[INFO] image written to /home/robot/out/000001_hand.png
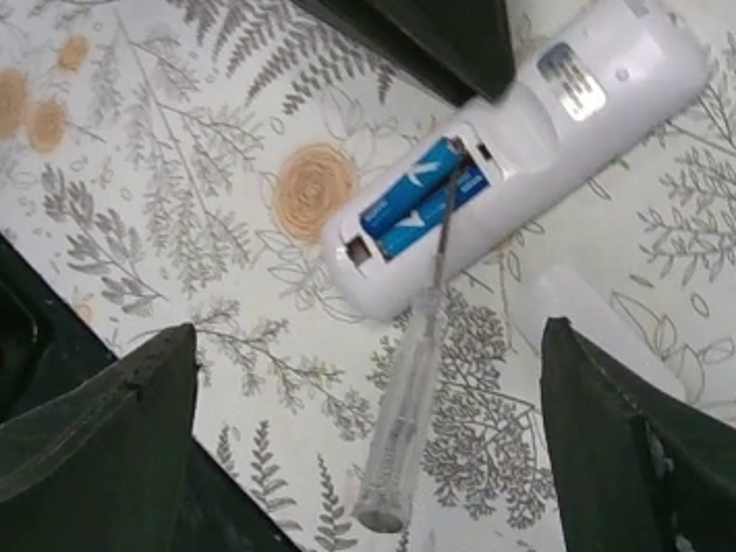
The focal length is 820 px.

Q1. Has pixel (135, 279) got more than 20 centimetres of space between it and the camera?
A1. Yes.

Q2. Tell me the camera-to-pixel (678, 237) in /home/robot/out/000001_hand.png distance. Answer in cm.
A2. 24.9 centimetres.

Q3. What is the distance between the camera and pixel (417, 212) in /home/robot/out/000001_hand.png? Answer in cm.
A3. 27.3 centimetres.

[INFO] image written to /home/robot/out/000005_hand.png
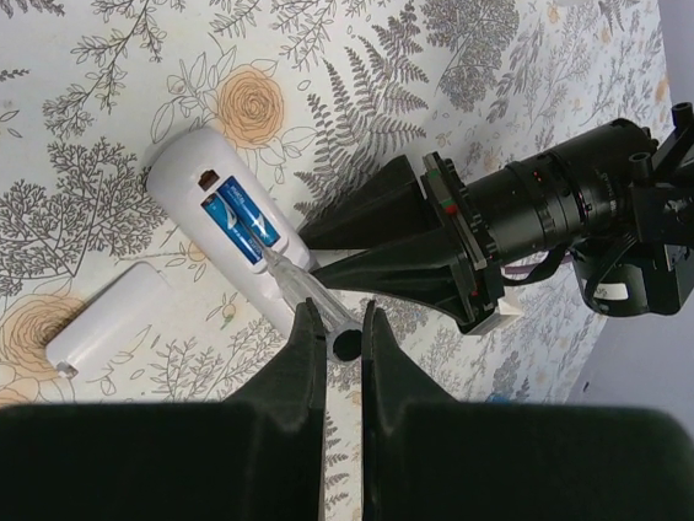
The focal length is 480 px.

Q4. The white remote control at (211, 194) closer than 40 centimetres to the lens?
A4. Yes.

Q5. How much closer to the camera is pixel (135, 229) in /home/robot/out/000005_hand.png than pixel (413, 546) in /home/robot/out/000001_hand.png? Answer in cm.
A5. 5.5 centimetres.

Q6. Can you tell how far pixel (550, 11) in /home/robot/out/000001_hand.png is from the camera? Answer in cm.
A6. 27.8 centimetres.

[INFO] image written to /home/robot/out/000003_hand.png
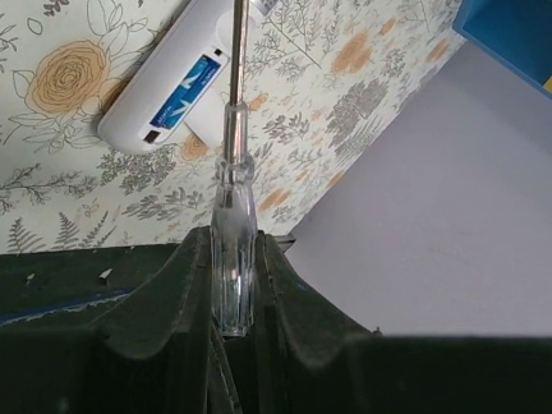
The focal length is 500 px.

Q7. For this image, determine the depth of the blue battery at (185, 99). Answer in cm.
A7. 25.7 centimetres.

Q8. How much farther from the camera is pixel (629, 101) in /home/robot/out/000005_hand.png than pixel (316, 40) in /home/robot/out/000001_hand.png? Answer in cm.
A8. 22.6 centimetres.

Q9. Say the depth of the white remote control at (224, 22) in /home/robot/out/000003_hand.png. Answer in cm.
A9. 23.5 centimetres.

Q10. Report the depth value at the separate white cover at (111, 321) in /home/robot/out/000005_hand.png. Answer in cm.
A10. 23.0 centimetres.

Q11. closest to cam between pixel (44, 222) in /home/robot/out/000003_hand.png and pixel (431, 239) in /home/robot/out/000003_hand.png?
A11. Pixel (44, 222) in /home/robot/out/000003_hand.png.

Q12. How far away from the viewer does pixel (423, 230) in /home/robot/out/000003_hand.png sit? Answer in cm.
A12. 83.1 centimetres.

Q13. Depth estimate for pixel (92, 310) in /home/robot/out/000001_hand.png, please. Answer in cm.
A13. 38.2 centimetres.

